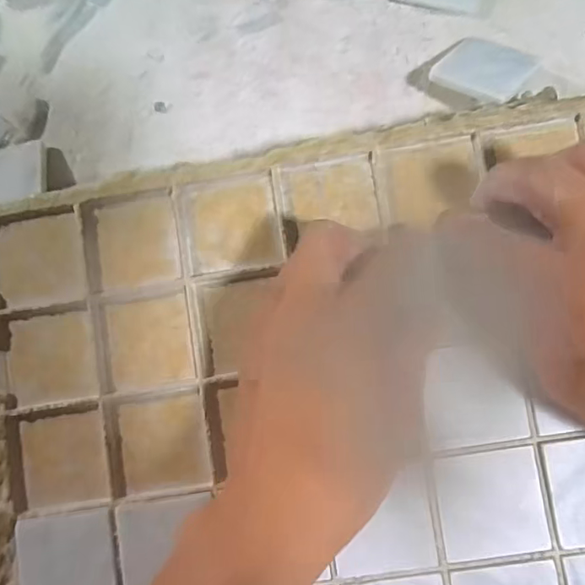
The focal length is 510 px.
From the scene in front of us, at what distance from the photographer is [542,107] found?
25.3cm

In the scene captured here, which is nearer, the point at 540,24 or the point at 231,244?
the point at 231,244

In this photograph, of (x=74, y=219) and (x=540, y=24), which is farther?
(x=540, y=24)

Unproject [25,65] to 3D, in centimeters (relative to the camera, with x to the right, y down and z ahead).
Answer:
(-16.6, -14.1, 35.1)

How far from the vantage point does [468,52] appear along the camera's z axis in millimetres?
302

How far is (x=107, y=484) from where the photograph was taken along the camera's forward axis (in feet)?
0.839

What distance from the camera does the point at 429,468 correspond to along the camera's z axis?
0.764ft

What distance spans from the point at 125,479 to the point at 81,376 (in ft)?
0.185

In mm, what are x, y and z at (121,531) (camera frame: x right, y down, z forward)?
(-82, 116, 246)

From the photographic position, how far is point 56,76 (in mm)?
350

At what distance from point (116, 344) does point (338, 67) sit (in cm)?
21.2

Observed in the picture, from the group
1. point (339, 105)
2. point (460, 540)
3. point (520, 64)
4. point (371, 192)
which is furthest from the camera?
point (339, 105)

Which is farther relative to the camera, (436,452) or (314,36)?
(314,36)

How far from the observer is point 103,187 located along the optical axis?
0.282m

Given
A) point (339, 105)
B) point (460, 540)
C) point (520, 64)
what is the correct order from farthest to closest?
point (339, 105) > point (520, 64) > point (460, 540)

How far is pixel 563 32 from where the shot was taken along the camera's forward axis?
0.309m

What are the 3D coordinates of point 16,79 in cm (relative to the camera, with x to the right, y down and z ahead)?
(-17.1, -13.1, 34.9)

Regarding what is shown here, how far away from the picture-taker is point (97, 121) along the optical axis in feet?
1.123

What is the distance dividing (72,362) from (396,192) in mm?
186

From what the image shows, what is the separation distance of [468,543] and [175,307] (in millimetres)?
183

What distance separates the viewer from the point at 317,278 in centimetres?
20.5

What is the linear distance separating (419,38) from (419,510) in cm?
27.3

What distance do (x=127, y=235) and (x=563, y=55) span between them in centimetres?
27.2
